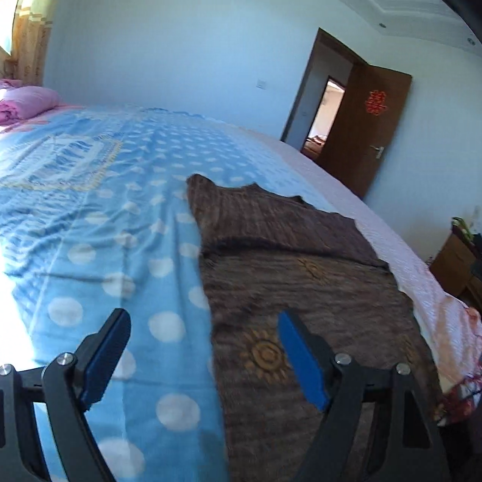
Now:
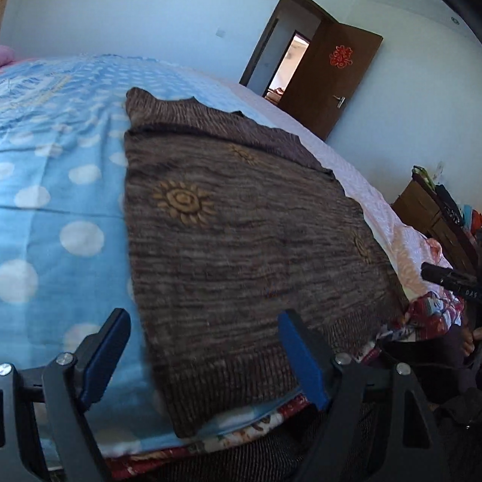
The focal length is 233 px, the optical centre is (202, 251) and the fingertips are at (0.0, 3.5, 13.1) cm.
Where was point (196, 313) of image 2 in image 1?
[275, 463]
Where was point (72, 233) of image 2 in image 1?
[169, 409]
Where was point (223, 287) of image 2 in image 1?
[297, 437]
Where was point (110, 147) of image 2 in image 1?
[185, 277]
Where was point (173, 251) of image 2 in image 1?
[260, 415]
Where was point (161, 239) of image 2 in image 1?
[250, 406]
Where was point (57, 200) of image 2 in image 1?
[144, 366]
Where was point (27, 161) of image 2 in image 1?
[97, 301]
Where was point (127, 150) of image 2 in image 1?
[205, 283]
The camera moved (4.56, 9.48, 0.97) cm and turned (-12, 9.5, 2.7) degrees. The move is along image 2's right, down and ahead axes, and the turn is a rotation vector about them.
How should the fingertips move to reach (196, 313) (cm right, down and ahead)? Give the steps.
In image 1: (275, 463)
Lens distortion: too large to triangulate
Estimated depth ≈ 14.7 cm
Right of the camera = (x - centre x) · depth / focal length = (196 - 202) · 14.7 / 233 = -0.4 cm
Down from the camera = (y - centre y) · depth / focal length = (313 - 251) · 14.7 / 233 = 3.9 cm
From the fingertips = (right, down, depth) - fingertips = (-0.4, 3.9, 14.7) - (0.0, 3.5, 13.1) = (-0.4, 0.4, 1.6) cm
Between the fingers? maybe
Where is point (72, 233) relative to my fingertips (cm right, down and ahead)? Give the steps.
In image 1: (169, 409)
Lens distortion: too large to triangulate
Estimated depth ≈ 14.0 cm
Right of the camera ≈ -8.8 cm
Down from the camera ≈ -1.2 cm
From the fingertips = (right, down, depth) - fingertips = (-8.8, -1.2, 14.0) - (0.0, 3.5, 13.1) = (-8.8, -4.7, 0.9) cm
Between the fingers? no
